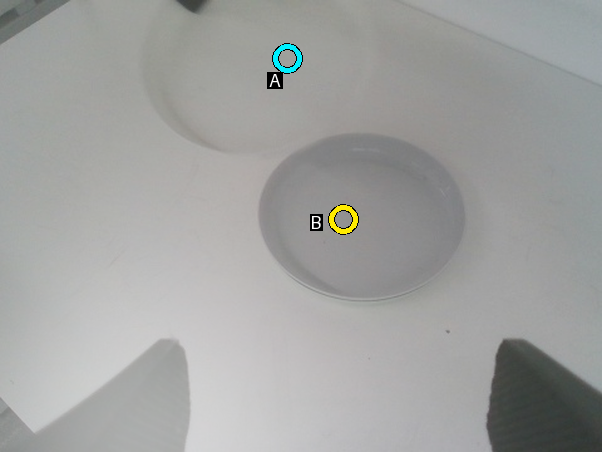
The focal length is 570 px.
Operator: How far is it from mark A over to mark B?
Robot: Around 22.2 cm, point to point.
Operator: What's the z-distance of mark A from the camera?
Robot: Roughly 63.7 cm.
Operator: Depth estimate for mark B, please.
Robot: 51.9 cm, roughly.
